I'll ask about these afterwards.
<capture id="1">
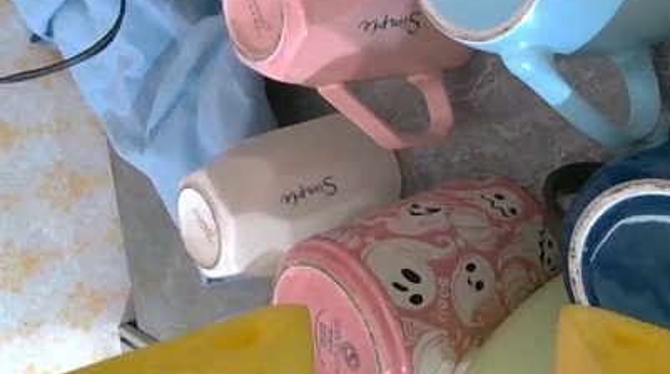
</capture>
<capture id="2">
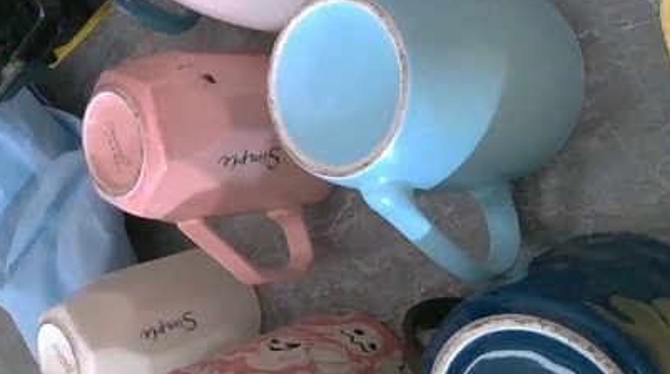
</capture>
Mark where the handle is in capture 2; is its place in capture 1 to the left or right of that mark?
Right.
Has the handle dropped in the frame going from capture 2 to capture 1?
No.
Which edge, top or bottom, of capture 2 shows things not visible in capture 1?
Top.
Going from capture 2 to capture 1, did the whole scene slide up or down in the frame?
Up.
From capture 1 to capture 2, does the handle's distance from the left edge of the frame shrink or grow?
Shrink.
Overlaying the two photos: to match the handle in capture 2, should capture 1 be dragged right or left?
Left.
